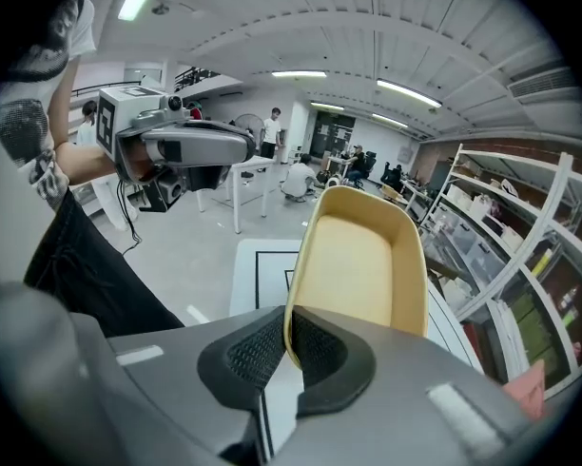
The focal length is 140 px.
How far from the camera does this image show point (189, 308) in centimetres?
86.7

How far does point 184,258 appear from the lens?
47.03 inches

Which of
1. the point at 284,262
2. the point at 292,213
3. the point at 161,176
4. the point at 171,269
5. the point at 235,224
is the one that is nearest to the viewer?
the point at 161,176

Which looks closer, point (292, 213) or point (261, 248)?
point (261, 248)

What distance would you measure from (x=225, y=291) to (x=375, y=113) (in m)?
6.291

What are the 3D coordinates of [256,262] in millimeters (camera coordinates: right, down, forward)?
(-87, 75, 351)

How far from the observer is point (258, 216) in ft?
6.546

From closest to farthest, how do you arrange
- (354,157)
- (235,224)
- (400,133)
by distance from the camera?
(235,224) → (354,157) → (400,133)

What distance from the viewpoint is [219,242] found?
146.0cm

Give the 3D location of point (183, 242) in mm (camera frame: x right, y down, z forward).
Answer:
(-1156, 107, 1329)

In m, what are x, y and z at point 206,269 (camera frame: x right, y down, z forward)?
(-0.758, 0.331, 1.169)

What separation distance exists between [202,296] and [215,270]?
0.266 metres

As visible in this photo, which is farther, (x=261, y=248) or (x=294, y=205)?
(x=294, y=205)

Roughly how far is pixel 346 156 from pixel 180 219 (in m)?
4.810

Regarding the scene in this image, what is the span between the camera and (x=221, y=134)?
0.107 metres

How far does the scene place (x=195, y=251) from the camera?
1289 mm

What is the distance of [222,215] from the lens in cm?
185.1

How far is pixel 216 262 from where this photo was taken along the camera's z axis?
1.257 metres

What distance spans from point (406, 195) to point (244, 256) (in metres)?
5.671

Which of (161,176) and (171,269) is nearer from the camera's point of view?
(161,176)

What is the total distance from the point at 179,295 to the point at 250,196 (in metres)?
1.909

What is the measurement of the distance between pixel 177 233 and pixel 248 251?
1.589 m

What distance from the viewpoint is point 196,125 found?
12.3 cm
